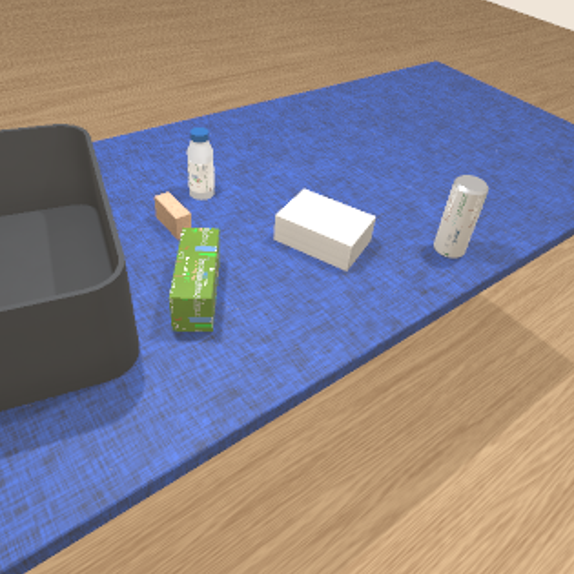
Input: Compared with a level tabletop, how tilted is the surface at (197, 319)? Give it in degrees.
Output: 90°
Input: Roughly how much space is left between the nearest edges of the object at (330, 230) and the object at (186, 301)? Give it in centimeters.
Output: 10 cm
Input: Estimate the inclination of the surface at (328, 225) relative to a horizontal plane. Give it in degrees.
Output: 1°
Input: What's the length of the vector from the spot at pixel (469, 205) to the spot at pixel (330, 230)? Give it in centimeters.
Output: 21 cm
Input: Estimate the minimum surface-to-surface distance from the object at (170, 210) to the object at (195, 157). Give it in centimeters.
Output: 6 cm
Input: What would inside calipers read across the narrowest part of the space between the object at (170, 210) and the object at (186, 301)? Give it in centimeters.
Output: 5 cm
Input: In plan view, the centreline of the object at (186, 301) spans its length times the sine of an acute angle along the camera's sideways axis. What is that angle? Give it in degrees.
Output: 6°
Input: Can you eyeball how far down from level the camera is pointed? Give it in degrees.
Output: 44°
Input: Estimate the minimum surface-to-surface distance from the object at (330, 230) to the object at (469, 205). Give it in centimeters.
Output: 11 cm
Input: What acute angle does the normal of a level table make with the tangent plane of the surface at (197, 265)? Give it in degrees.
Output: 90°
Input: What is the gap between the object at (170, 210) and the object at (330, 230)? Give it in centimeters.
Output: 13 cm
